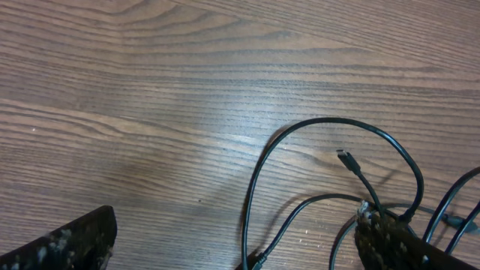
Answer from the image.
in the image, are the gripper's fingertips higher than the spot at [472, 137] No
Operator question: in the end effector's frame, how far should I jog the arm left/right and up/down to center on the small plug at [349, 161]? Right by 11.6cm, then down by 6.7cm
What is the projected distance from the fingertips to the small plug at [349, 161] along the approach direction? 14.9cm
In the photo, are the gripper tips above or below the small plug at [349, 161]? Below
